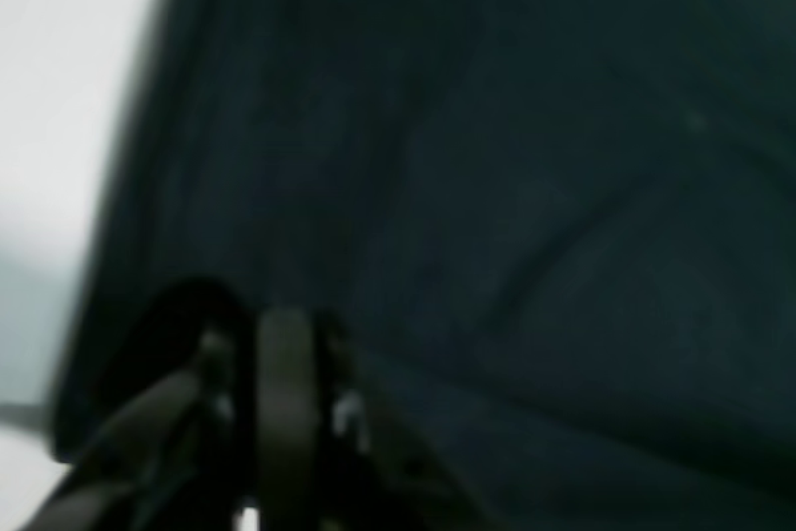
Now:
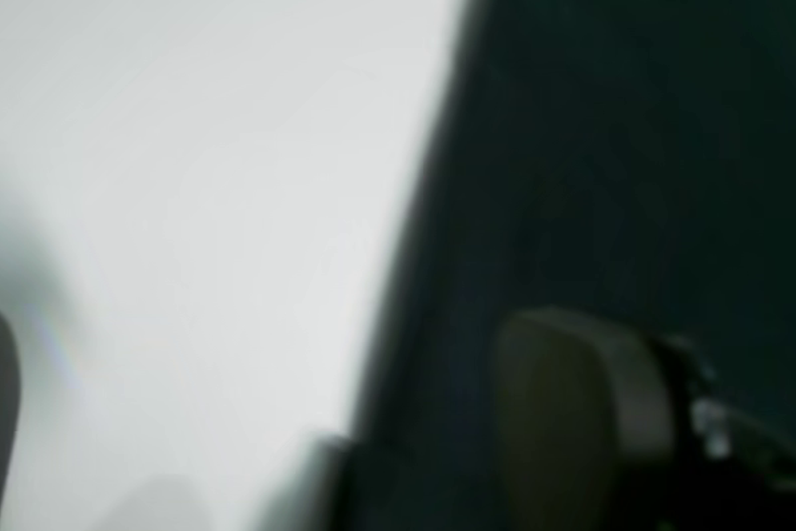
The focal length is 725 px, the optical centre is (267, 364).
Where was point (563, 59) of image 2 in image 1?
[197, 159]
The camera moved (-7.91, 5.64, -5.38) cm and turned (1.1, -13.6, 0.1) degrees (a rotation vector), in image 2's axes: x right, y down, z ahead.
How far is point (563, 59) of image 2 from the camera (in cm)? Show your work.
Match in image 1: (197, 159)
Lens distortion: small
Without the rotation = (197, 159) rotated by (-1.1, 13.6, -0.1) degrees = (370, 173)
Shift in x = 370 - 563 = -193 px
Pixels from centre = 370 - 267 = 103 px
Depth = (focal length * move right - pixels from centre * move ahead) / shift = (725 * (-7.91) - 103 * (-5.38)) / (-193) = (-5734.75 - (-554.14)) / (-193) = -5180.61 / (-193) = 26.8 cm
